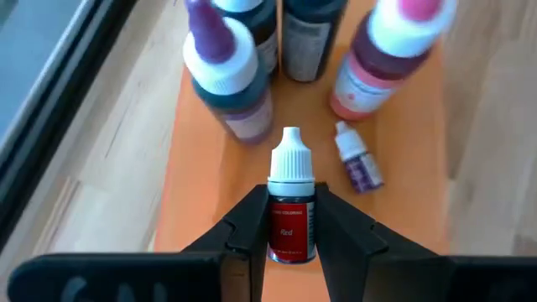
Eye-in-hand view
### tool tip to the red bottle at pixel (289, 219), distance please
Around 2 cm, I'd say.

